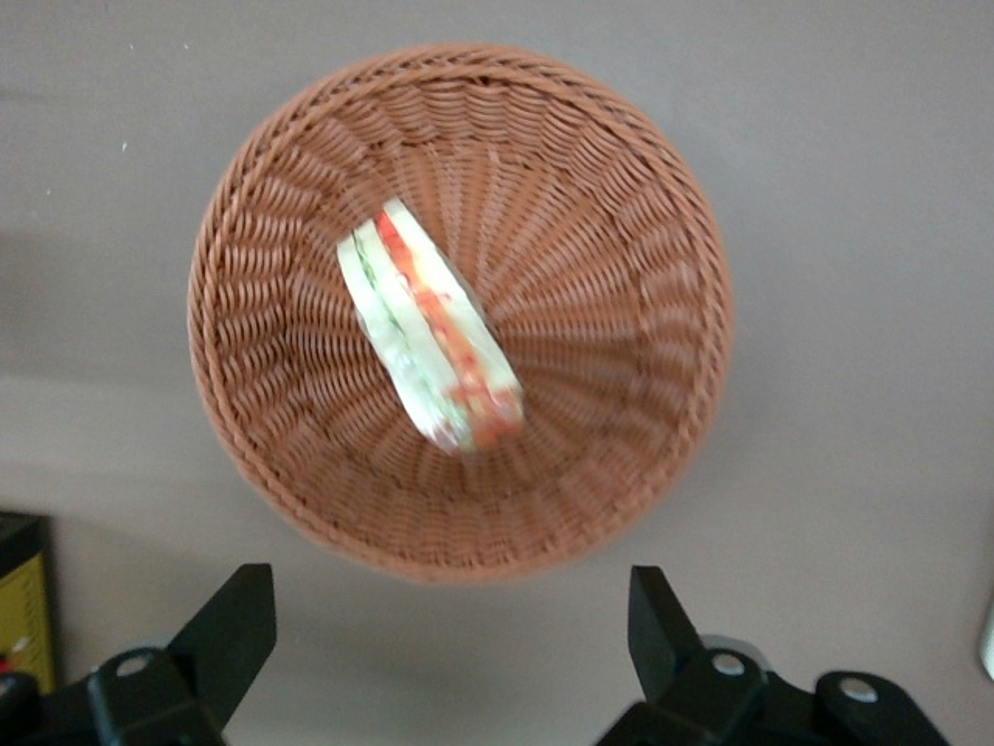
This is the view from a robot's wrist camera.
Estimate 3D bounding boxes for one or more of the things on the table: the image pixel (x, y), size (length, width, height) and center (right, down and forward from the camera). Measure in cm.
1. white object: [451, 376]; [12.0, 5.1, 13.3]; [-3.5, -3.0, 31.1] cm

